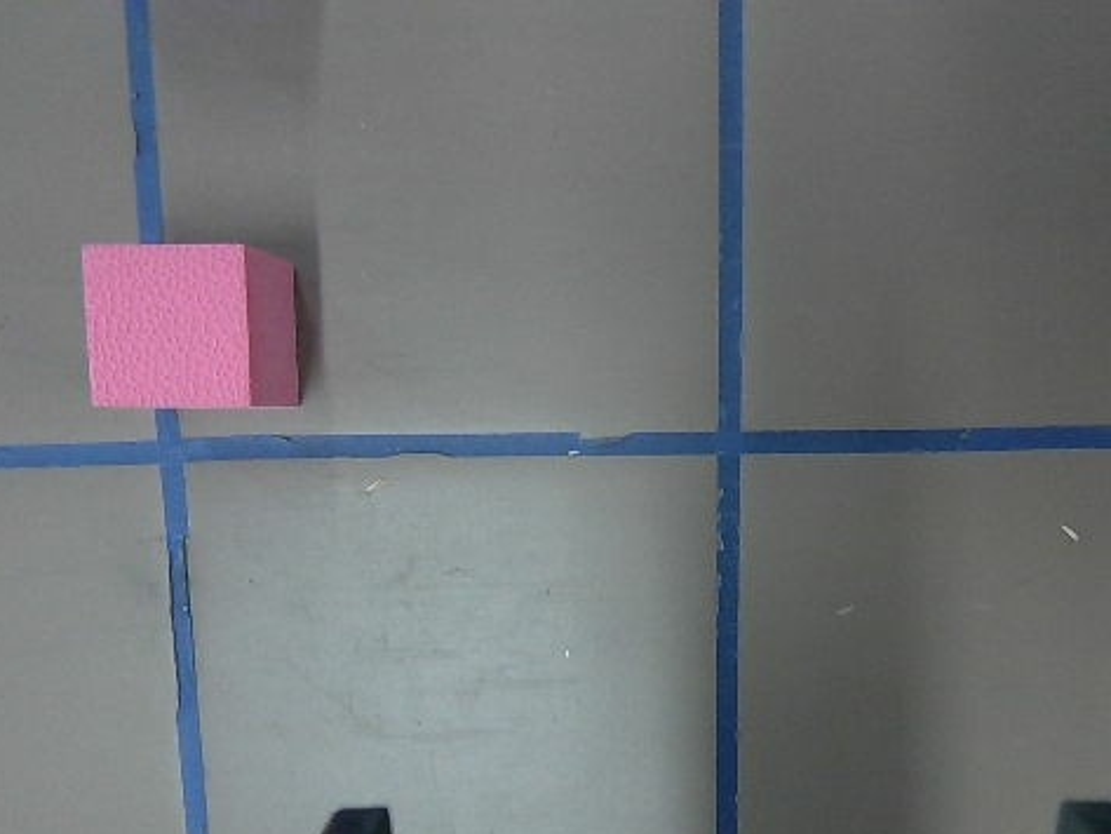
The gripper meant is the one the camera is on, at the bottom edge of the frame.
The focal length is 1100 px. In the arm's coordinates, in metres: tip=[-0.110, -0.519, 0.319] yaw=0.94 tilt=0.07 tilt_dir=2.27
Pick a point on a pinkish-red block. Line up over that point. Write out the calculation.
Pinkish-red block: at (189, 318)
Where the gripper would land: (676, 547)
Error right in the picture ≈ -0.180 m
Error up in the picture ≈ 0.095 m
Picture right, in the arm's axes = (cos(yaw), sin(yaw)) = (cos(0.94), sin(0.94)) = (0.590, 0.808)
Picture up, in the arm's axes = (-sin(yaw), cos(yaw)) = (-0.808, 0.590)
Move = error right × picture right + error up × picture up = -0.180 × (0.590, 0.808) + 0.095 × (-0.808, 0.590) = (-0.183, -0.089) m
Target = tip + move = (-0.110, -0.519) + (-0.183, -0.089) = (-0.293, -0.608) m
Length of the move = √((-0.183)² + (-0.089)²) = 0.203 m
Lined up to begin with (within 0.02 m)? 0.203 ≥ 0.02, so no
